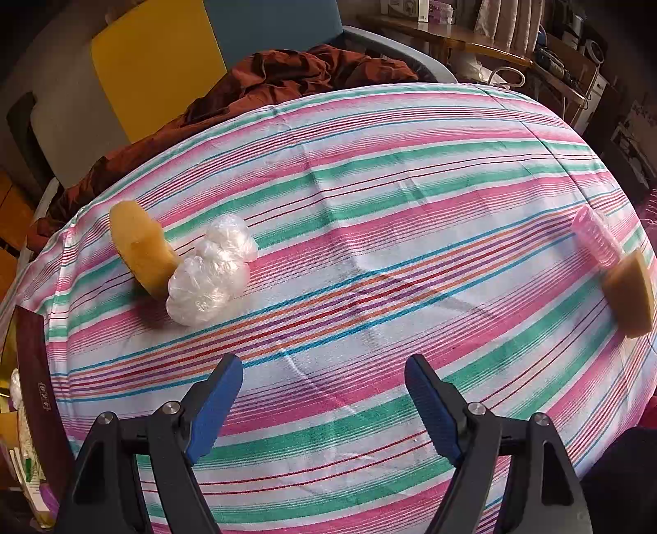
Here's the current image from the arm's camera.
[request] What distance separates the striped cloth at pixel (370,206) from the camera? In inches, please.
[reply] 7.2 in
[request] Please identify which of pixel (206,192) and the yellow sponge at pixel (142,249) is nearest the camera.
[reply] the yellow sponge at pixel (142,249)
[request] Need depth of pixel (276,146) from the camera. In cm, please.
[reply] 21.8 cm
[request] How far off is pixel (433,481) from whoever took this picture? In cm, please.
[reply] 10.4 cm
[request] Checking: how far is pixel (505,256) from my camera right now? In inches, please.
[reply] 6.1 in
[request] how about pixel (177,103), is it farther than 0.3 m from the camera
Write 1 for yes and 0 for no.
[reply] 1
